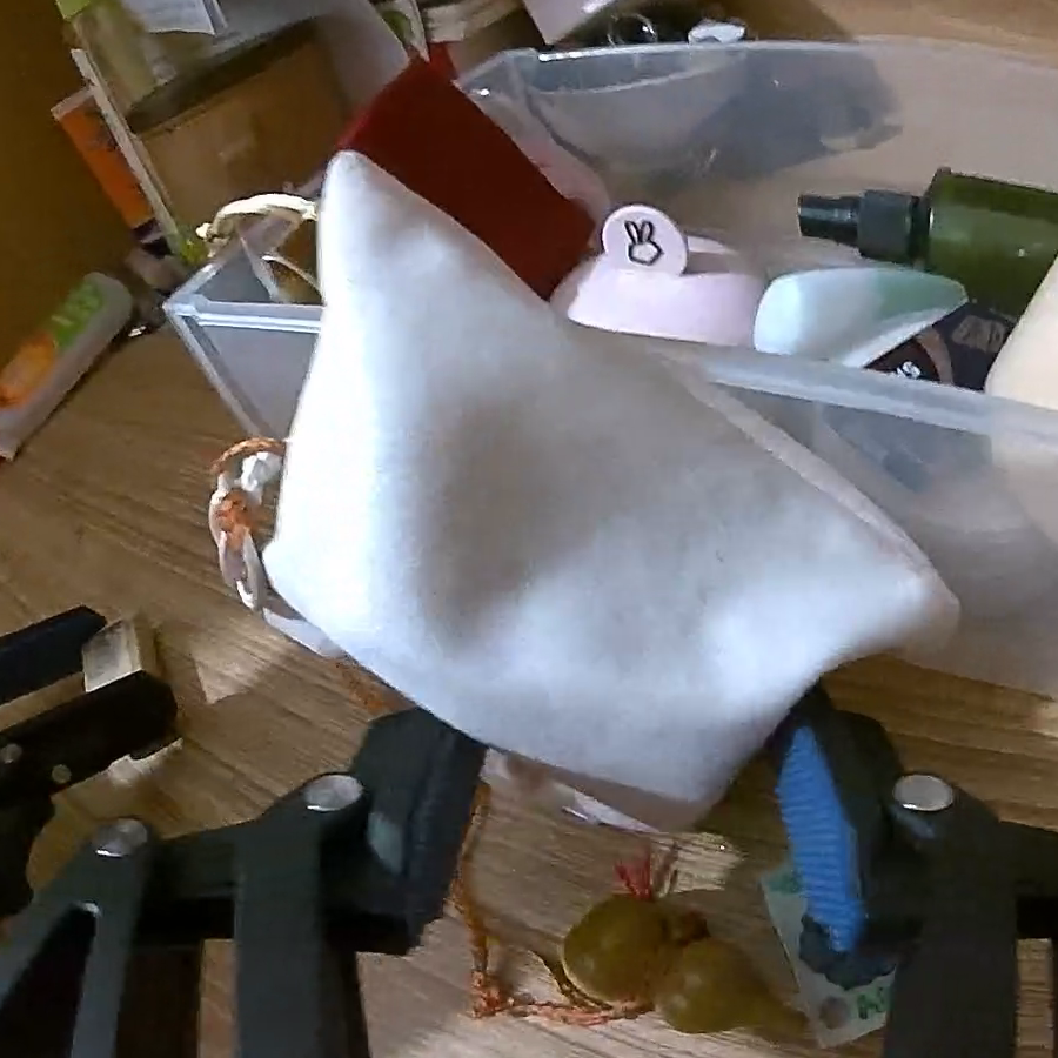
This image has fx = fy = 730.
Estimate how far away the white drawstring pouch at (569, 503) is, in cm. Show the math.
Physical span: about 5.4 cm
Opposite edges: (432, 713), (665, 359)
Span in the image = sqrt((665 - 432)^2 + (713 - 359)^2) = 424 px
Distance = focal length * physical span / span in the image = 730 * 5.4 / 424 = 9.3 cm
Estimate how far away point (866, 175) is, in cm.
21.6
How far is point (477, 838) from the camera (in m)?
0.13
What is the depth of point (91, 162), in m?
0.32
